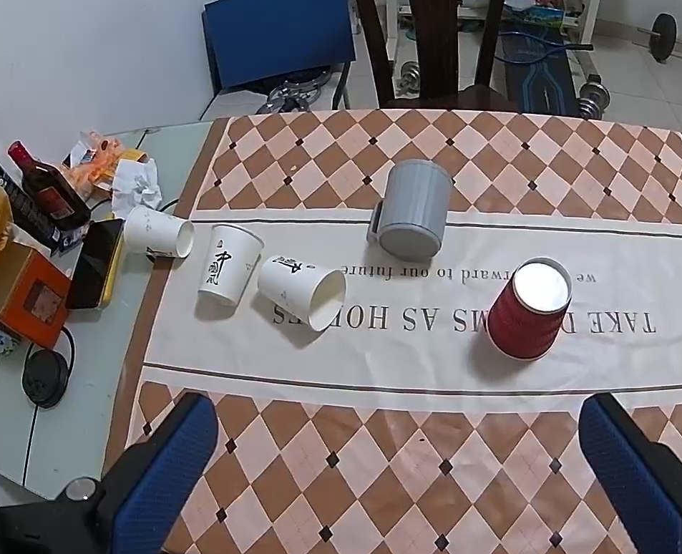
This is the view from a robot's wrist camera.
1. The surface at (105, 210) — depth? [inches]
26.6 inches
2. The surface at (263, 58) or the surface at (559, 489), which one's closer?
The surface at (559, 489)
3. How far back from the lens is the surface at (499, 44)? [inches]
63.2 inches
4. how far is the surface at (499, 44) from the surface at (226, 57) in real life
[inches]
45.6 inches
5. Compare the depth of the surface at (226, 57) and the surface at (106, 434). Which is farther?
The surface at (226, 57)
6. How far into the scene is the surface at (466, 294), counting from the camera? [inches]
19.6 inches
